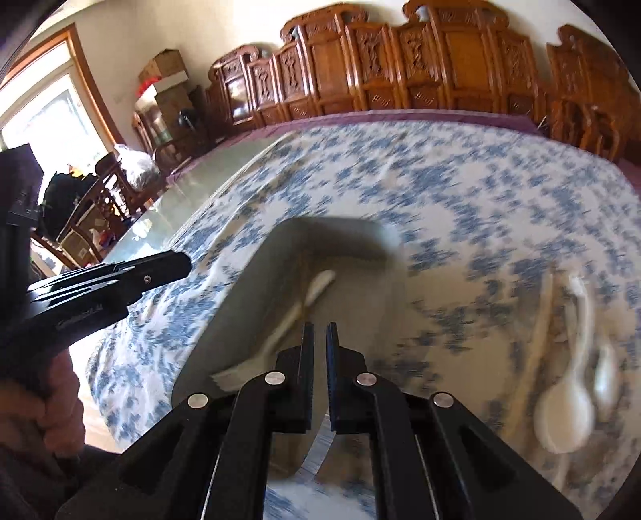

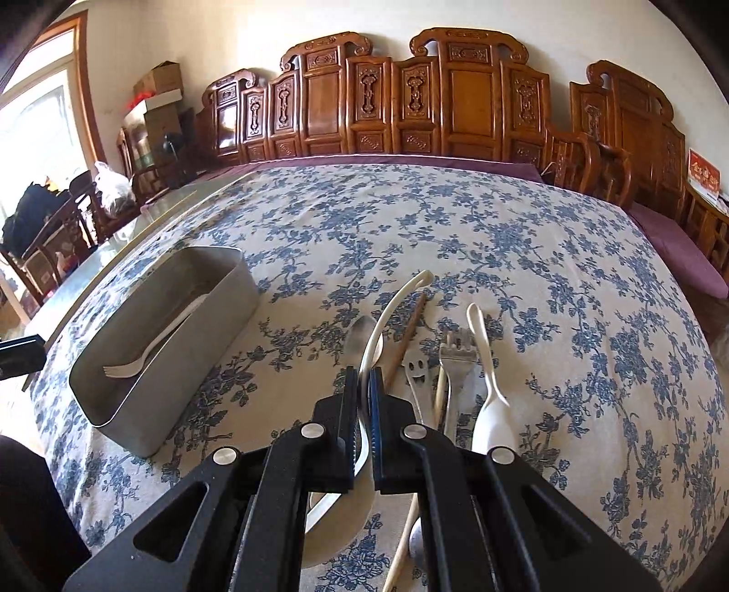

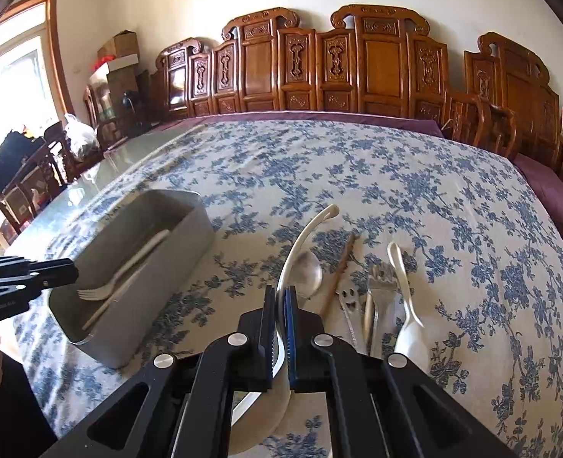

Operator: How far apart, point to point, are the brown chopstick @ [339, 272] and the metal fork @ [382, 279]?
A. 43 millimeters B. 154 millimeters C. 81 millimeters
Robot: A.
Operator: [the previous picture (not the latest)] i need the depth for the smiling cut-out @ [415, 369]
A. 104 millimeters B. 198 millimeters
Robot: B.
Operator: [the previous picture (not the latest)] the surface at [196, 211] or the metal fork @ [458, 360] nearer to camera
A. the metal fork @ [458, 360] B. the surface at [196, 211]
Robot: A.
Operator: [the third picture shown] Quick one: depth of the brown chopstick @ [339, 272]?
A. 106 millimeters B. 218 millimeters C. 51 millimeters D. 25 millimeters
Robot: B.
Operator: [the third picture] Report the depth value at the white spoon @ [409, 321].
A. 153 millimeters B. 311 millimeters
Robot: A.
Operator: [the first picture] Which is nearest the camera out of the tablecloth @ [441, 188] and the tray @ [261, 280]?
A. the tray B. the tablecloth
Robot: A.
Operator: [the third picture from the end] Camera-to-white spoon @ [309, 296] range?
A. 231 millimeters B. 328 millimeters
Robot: A.
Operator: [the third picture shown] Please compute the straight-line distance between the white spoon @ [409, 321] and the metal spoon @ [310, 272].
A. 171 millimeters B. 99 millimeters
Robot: B.
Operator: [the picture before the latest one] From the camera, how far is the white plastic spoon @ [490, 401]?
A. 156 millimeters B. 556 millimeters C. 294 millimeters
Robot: A.
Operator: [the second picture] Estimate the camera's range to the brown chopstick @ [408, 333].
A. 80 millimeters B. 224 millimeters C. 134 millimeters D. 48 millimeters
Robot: B.
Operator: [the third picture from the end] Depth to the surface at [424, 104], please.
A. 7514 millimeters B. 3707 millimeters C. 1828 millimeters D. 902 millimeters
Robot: D.
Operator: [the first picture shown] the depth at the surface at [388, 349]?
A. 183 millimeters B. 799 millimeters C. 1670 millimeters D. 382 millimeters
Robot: A.
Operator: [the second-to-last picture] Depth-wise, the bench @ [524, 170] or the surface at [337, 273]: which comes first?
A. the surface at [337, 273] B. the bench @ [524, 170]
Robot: A.
